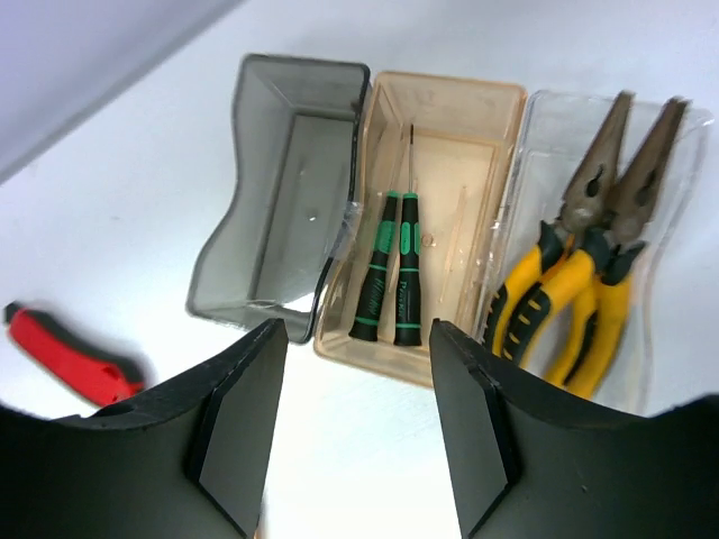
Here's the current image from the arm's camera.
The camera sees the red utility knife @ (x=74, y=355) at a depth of 329 millimetres.
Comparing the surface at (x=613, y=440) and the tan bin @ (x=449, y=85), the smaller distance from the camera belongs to the surface at (x=613, y=440).
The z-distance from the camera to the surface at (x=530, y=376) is 92 millimetres.
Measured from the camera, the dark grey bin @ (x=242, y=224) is 290 millimetres away.
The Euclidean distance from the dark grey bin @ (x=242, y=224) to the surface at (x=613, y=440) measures 270 millimetres.
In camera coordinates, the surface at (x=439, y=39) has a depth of 301 millimetres.
